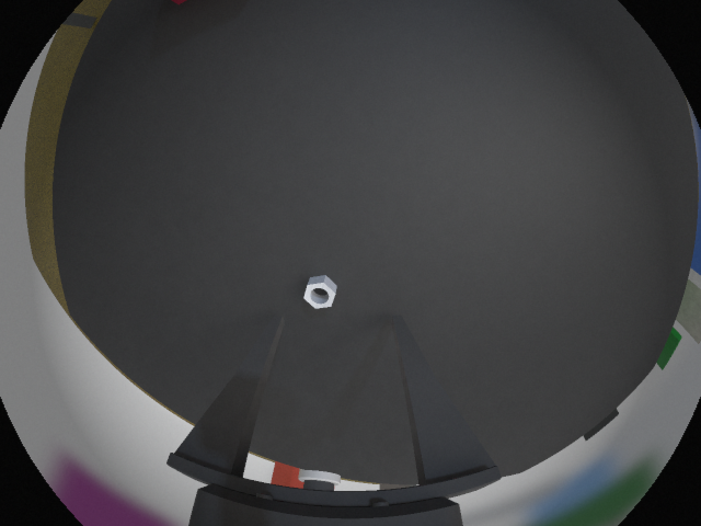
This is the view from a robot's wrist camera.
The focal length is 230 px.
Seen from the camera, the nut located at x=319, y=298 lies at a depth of 133 mm.
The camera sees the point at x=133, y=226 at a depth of 119 mm.
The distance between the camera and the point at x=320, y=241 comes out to 121 mm.
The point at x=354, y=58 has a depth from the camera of 79 mm.
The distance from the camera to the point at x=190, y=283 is 137 mm.
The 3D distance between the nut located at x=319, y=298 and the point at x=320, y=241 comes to 34 mm.
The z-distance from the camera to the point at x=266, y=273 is 131 mm.
